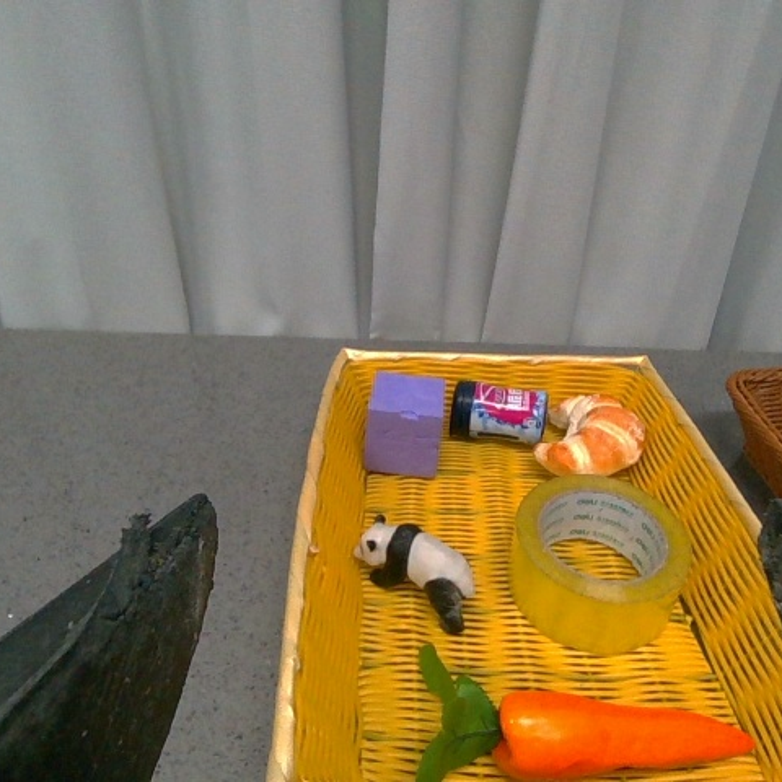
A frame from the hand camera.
[request] What's the actual width across the tape at (595,615)?
a. 49 millimeters b. 99 millimeters
[reply] b. 99 millimeters
[request] How far into the scene is the tape at (595,615), counting from the camera?
a. 573 millimeters b. 377 millimeters c. 871 millimeters d. 248 millimeters
[reply] b. 377 millimeters
